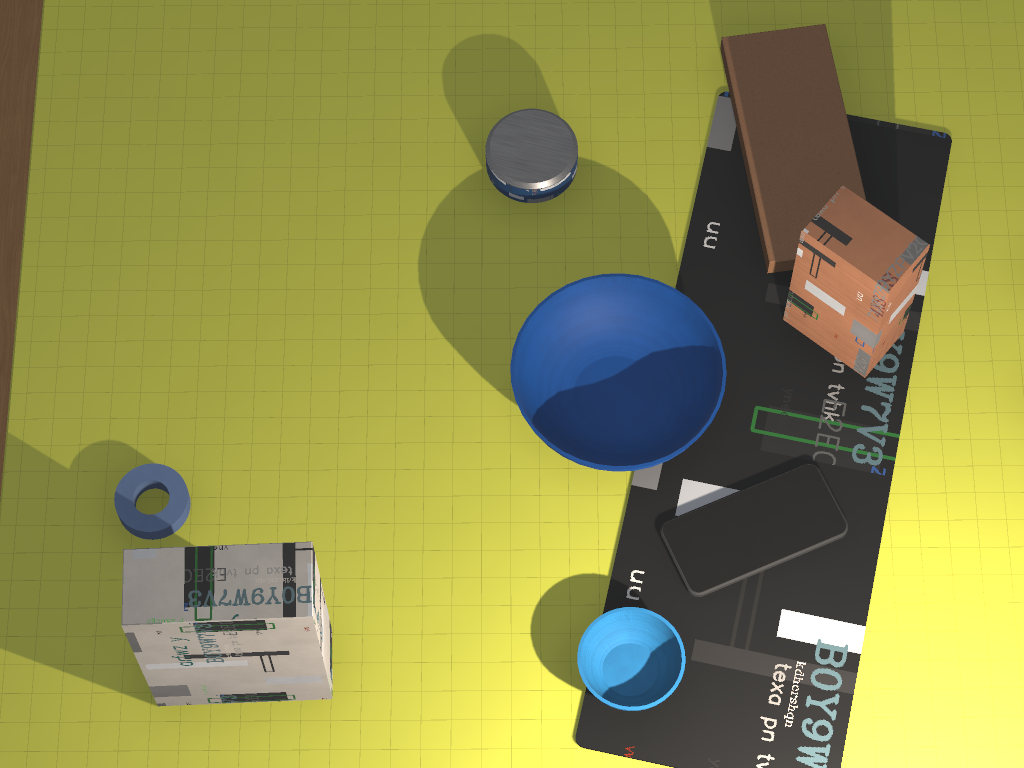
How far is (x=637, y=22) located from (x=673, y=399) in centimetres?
39.9

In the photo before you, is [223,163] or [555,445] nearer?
[555,445]

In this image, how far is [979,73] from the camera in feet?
7.870

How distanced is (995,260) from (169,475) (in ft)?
2.531

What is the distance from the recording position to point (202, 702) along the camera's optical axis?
2143 millimetres

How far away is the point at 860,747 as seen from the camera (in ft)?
6.984

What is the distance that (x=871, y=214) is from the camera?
214.0 centimetres

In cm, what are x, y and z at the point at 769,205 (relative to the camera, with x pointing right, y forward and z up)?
(23.5, 231.4, 16.3)

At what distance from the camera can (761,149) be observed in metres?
2.338

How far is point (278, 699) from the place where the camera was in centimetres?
214.4

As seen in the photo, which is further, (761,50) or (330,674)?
(761,50)

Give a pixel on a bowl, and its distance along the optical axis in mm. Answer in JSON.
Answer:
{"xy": [618, 372], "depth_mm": 2266}

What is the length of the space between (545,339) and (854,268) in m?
0.295

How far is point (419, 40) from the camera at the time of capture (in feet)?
7.936

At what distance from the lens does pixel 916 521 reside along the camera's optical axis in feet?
7.258

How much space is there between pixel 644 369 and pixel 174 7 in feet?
1.929

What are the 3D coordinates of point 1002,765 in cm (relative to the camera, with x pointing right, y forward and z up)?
(41.0, 212.1, -31.9)

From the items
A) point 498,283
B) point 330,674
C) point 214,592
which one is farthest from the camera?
point 498,283

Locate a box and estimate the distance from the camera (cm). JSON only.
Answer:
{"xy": [854, 280], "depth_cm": 213.6}
